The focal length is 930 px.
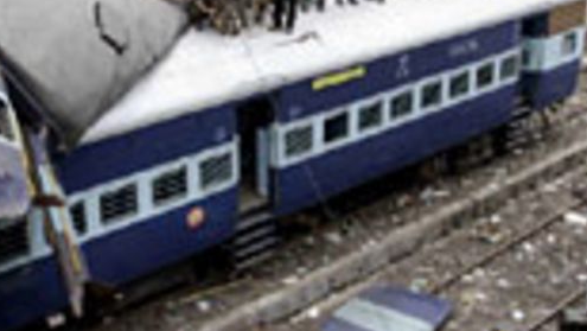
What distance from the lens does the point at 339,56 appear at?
37.6 feet

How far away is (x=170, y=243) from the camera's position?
10291 mm

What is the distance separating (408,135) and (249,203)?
2.73m

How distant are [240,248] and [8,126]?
446 centimetres

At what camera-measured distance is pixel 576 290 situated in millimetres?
11623

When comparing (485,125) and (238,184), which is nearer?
(238,184)

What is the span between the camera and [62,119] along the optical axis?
8.53 meters

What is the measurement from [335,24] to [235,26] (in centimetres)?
150

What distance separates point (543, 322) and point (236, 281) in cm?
363

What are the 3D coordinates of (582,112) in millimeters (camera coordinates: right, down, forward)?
(5566, -1030, 18008)

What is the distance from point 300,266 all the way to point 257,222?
915mm

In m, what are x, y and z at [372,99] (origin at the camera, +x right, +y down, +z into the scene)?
(1.03, -0.86, 12.09)

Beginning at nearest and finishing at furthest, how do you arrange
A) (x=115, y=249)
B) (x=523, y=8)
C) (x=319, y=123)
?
(x=115, y=249) → (x=319, y=123) → (x=523, y=8)

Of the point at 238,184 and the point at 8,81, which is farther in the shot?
the point at 238,184

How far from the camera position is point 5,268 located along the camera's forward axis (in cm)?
869

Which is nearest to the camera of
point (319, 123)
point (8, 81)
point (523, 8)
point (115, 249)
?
point (8, 81)

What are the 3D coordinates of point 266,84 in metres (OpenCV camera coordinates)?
(-0.31, -0.92, 10.63)

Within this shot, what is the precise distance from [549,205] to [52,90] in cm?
825

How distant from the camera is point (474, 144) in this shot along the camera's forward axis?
15033 millimetres

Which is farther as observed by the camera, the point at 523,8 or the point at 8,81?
the point at 523,8

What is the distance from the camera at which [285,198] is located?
1152cm

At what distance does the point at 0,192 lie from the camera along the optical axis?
6.83 metres

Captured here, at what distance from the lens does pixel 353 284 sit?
11.7 meters
